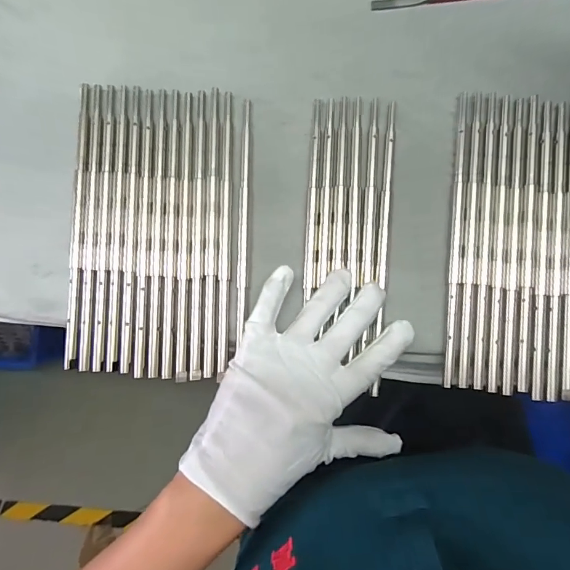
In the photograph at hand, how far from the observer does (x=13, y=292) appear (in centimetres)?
31.6

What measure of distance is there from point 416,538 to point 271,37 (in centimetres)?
34.6

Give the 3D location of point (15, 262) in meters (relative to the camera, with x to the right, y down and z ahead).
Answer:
(-0.202, -0.017, 0.319)

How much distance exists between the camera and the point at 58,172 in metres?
0.314

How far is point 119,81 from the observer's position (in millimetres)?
320

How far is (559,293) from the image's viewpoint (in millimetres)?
277

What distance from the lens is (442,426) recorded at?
0.357 m

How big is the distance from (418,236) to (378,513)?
184 mm

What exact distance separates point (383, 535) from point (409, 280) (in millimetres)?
164

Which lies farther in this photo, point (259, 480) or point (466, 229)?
point (466, 229)

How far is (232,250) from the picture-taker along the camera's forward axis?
11.87 inches

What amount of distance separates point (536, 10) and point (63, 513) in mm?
1332

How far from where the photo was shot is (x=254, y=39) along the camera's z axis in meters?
0.318

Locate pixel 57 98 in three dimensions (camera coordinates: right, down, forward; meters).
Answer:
(-0.172, -0.141, 0.320)

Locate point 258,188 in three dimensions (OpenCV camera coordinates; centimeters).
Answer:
(-1.9, -7.2, 30.5)

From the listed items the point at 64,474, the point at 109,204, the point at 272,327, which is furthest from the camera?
the point at 64,474

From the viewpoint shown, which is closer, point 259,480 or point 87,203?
point 259,480

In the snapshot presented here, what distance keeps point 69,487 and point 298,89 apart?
1.664 metres

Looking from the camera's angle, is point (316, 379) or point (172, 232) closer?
point (316, 379)

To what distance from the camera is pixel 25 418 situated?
1.403 m

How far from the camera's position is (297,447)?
255 millimetres

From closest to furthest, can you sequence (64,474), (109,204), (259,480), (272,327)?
(259,480) < (272,327) < (109,204) < (64,474)

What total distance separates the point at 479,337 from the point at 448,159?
0.428 ft
